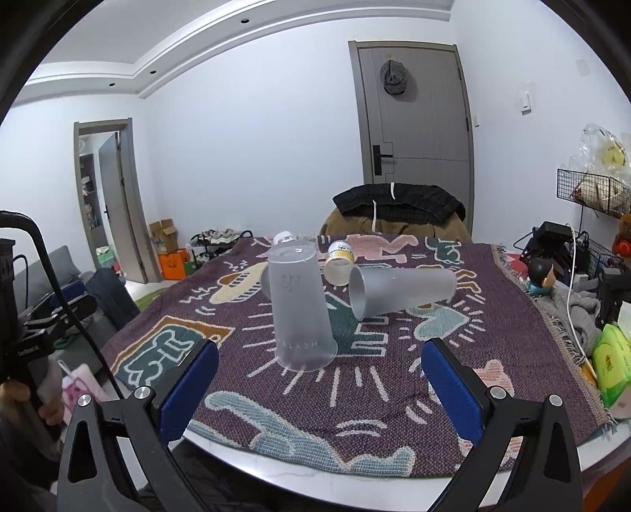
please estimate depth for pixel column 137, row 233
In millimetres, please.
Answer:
2326 millimetres
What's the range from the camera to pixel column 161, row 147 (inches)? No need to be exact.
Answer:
79 inches
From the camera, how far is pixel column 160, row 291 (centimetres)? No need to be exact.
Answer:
230 centimetres
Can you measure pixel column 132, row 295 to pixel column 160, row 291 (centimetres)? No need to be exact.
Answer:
45 centimetres
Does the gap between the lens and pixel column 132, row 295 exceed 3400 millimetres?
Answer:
No
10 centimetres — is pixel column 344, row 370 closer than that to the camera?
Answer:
No
